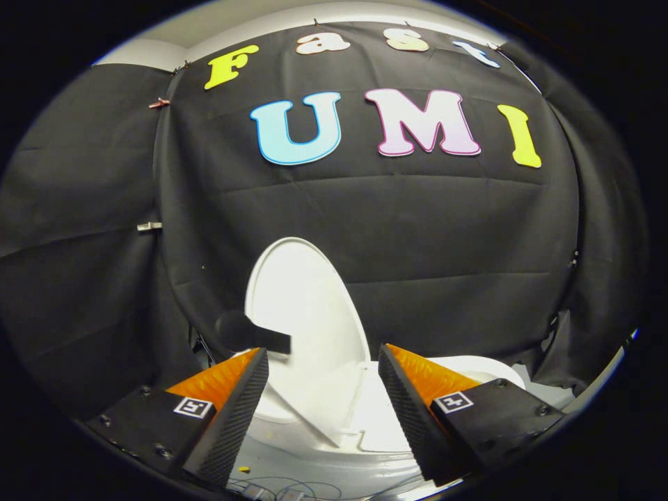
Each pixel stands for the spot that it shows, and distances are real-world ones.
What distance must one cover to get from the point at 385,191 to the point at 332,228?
22.2cm

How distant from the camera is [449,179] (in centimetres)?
65.7

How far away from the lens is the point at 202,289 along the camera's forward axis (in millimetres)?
861

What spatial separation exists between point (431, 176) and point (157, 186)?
1093 mm

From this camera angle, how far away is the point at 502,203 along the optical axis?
0.637 meters

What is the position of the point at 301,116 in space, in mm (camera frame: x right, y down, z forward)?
(-106, -540, 664)

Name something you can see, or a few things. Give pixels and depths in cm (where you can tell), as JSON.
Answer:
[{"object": "toilet lid", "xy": [303, 313]}, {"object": "black cloth wall", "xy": [428, 243], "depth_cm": 71.3}]

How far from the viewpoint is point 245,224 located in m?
0.766

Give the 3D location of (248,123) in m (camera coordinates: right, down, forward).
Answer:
(-0.310, -0.546, 0.680)

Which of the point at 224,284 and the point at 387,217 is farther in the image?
the point at 224,284

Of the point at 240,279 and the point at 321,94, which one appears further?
the point at 240,279

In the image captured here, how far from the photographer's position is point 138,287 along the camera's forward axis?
0.714 metres

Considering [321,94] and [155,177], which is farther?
[155,177]

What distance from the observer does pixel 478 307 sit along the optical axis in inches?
28.65

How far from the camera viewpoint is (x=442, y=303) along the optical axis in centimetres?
74.5

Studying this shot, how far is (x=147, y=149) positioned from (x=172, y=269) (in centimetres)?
66.9

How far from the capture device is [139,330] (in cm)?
69.7

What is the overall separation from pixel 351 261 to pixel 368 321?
26.5 centimetres
